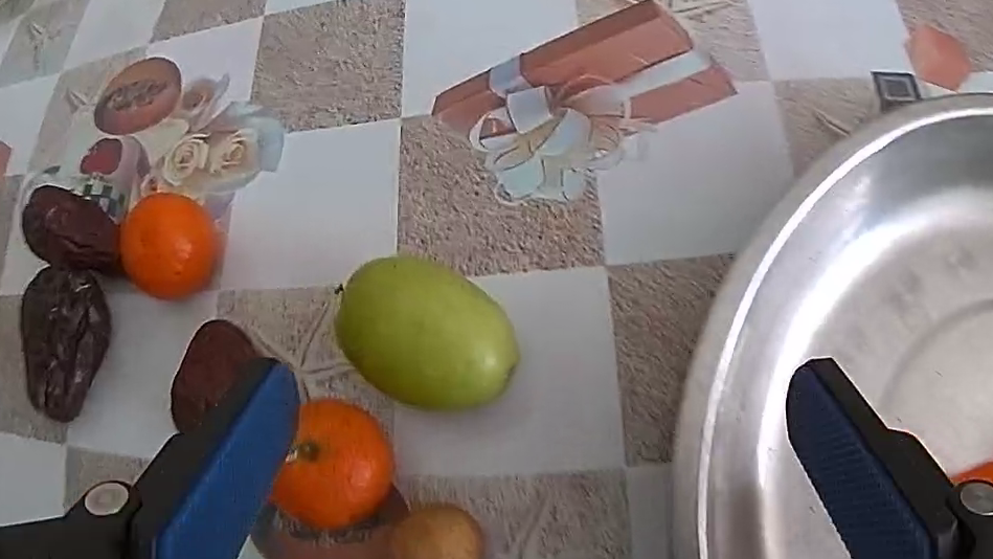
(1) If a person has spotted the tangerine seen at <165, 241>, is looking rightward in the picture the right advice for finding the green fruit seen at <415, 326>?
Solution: yes
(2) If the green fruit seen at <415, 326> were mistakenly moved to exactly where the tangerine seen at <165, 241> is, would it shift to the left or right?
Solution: left
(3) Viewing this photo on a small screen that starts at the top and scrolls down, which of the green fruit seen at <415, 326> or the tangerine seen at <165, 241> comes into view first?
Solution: the tangerine
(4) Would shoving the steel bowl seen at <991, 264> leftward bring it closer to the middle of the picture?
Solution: yes
